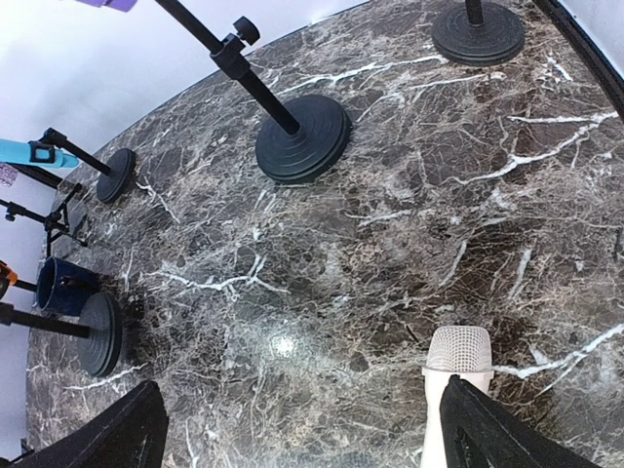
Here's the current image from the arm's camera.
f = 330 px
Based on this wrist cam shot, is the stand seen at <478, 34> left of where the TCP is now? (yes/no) No.
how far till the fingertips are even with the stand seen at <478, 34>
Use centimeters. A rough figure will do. 29
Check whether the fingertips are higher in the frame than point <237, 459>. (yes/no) Yes.
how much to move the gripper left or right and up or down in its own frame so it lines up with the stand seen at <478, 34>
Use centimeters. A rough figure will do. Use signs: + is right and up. (19, 16)
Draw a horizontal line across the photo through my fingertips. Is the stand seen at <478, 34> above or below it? Above.
